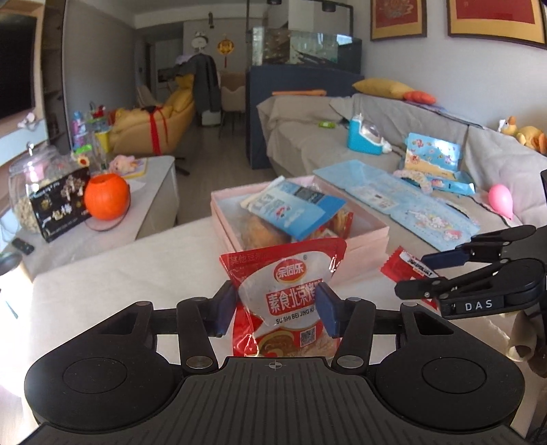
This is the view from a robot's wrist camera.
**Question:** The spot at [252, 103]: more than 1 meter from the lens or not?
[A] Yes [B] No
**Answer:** [A]

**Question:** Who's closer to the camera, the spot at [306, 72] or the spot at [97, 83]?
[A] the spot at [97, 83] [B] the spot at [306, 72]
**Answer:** [B]

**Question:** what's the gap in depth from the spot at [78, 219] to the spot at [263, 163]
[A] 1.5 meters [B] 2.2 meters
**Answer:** [A]

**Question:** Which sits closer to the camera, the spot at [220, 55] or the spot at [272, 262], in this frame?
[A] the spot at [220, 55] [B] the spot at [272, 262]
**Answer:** [B]

